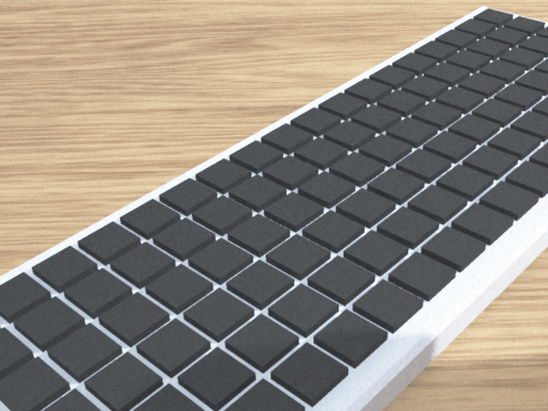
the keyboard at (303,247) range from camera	0.272 m.
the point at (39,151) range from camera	0.365 m.
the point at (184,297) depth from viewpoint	0.253 m.
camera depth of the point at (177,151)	0.361 m.
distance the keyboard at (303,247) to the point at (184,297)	0.046 m.
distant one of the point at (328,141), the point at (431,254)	The point at (328,141).
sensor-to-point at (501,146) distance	0.321 m.
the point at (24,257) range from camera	0.300 m.
